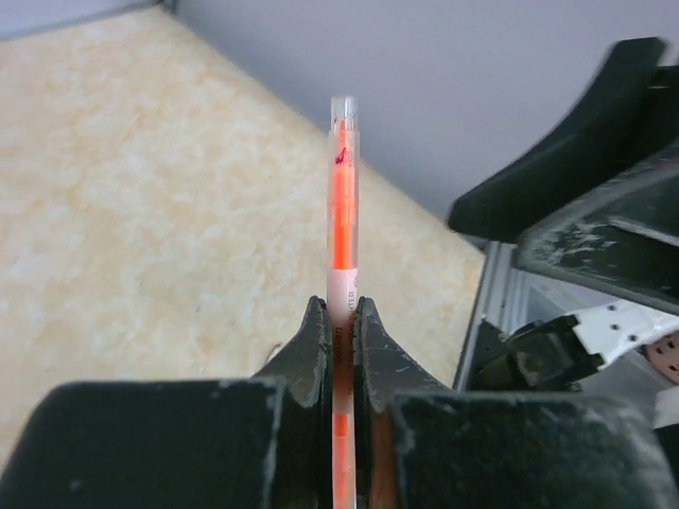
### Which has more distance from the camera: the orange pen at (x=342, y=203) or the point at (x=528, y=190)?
the point at (x=528, y=190)

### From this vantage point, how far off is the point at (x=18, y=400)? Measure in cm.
31.9 cm

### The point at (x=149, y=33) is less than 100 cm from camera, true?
yes

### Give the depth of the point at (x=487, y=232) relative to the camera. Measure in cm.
17.8 cm

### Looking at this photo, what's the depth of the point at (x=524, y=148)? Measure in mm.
649 mm

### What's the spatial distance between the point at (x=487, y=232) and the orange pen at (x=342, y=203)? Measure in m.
0.081 m

